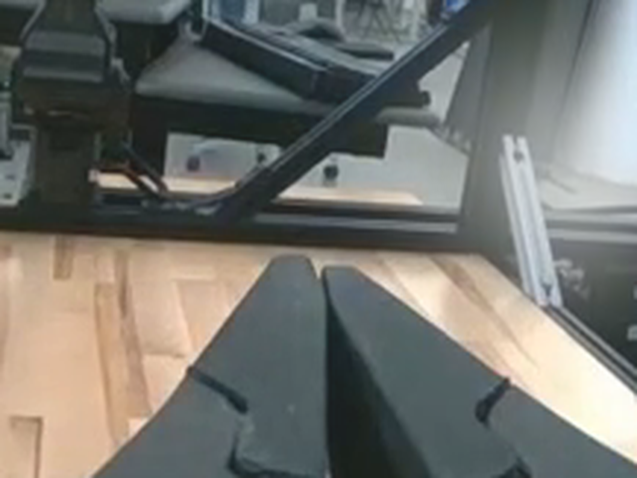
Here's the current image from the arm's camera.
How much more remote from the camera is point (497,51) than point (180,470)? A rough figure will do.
30 in.
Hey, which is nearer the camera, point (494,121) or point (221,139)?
Point (494,121).
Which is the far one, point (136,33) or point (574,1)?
Point (574,1).
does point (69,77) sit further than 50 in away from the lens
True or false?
False.
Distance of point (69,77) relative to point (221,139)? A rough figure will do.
14 in.
